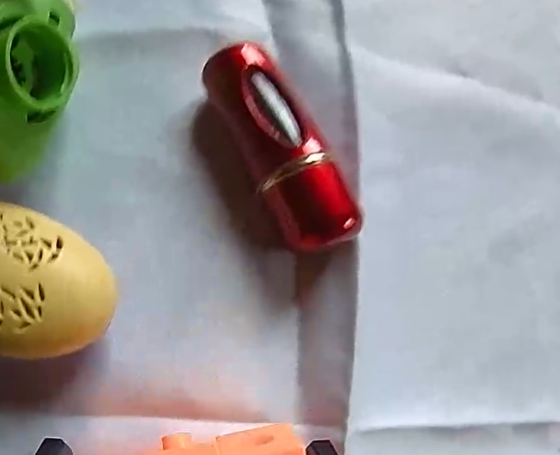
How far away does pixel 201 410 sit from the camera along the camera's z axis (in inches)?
4.99

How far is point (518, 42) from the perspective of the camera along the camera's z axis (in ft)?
0.704

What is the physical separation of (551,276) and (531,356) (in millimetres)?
36

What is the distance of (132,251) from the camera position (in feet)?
0.446

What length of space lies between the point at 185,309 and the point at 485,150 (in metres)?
0.139

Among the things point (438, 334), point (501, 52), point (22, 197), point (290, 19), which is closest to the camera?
point (22, 197)

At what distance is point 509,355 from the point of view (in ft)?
0.527

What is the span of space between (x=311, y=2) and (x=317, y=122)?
61mm

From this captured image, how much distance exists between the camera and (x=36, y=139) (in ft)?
0.392

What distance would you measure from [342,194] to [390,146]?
0.047m

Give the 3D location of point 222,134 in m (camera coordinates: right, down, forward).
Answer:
(-0.018, -0.031, 0.155)

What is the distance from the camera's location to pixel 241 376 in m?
0.133

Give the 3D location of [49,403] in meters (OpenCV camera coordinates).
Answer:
(-0.066, 0.050, 0.116)

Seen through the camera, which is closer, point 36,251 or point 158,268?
point 36,251

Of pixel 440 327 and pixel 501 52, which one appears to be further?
pixel 501 52

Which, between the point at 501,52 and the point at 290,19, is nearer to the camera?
the point at 290,19

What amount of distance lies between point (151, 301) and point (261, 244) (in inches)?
1.50

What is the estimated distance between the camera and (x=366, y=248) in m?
0.155

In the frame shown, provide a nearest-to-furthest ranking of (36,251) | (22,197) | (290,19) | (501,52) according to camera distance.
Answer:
(36,251) → (22,197) → (290,19) → (501,52)

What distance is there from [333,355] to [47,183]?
0.348ft

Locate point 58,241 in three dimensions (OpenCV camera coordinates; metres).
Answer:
(-0.057, 0.002, 0.112)

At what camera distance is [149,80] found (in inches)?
6.11

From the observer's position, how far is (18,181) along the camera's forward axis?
0.438ft
